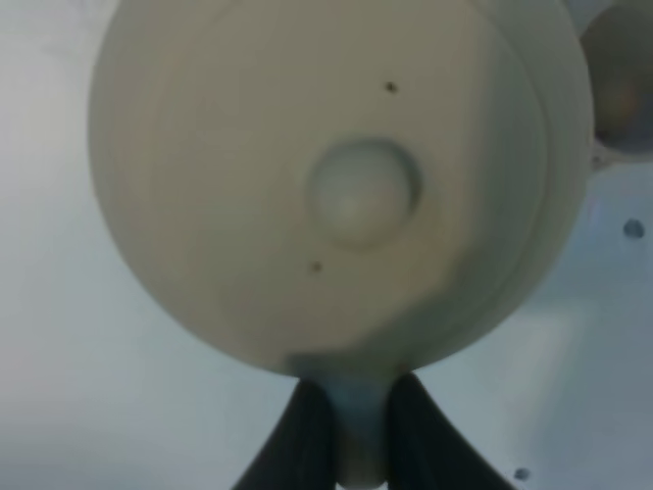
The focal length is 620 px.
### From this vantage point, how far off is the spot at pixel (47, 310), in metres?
0.250 m

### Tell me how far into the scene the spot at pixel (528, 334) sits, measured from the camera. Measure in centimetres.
27.0 cm

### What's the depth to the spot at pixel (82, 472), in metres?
0.269 m

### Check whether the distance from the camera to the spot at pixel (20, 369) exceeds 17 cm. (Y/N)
Y

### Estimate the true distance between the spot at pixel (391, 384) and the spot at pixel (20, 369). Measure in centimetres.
20.2 cm

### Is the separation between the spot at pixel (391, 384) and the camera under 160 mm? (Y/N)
Y

